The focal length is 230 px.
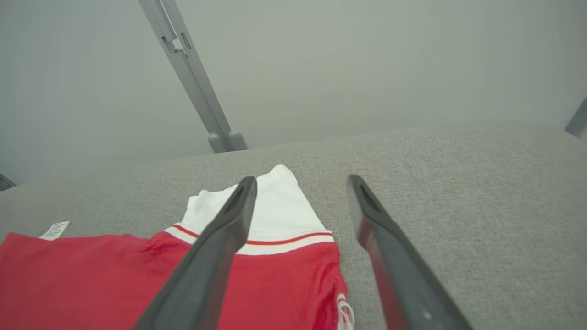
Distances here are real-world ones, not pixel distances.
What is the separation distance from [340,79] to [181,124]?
46.2 cm

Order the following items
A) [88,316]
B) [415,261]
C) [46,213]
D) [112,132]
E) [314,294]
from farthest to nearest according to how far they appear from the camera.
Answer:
[112,132]
[46,213]
[88,316]
[314,294]
[415,261]

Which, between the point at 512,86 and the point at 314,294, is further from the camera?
the point at 512,86

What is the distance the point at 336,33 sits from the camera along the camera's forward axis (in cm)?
47.7

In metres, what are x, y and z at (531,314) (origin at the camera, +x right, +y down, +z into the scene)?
(0.159, 0.101, 0.141)

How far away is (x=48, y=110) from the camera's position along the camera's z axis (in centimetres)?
65.1

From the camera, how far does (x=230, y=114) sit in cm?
62.8

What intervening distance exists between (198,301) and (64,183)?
0.51m

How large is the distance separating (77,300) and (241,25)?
51.6 centimetres

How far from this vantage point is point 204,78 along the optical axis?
564 millimetres

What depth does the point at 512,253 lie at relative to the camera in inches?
6.75

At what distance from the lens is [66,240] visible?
0.26m

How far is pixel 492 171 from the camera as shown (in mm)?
238

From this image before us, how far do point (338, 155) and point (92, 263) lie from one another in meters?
0.31

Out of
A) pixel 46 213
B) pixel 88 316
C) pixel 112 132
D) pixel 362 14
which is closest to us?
pixel 88 316

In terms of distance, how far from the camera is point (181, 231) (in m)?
0.22

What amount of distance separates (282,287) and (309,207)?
8.1cm

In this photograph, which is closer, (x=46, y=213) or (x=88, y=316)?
(x=88, y=316)

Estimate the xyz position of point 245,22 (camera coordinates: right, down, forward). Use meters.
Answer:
(-0.103, -0.298, 0.475)

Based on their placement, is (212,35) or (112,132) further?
(112,132)

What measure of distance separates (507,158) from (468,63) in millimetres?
361

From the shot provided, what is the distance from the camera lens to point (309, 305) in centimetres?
15.8

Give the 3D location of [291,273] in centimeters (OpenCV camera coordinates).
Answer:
(-0.2, 8.9, 18.3)
